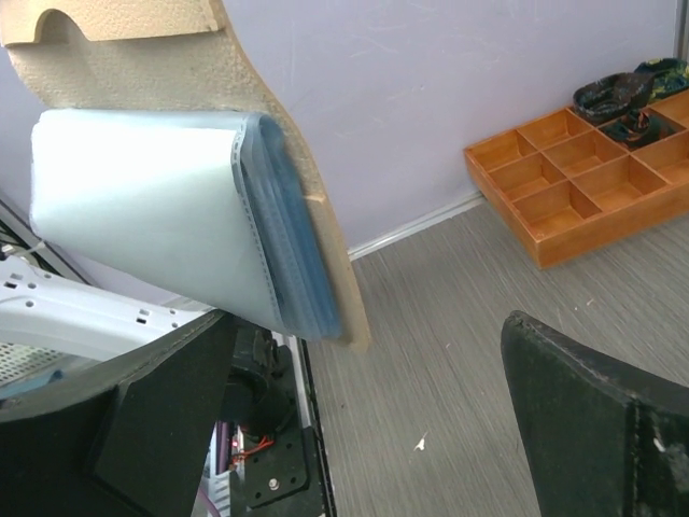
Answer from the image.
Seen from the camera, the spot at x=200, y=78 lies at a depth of 10.2 cm.
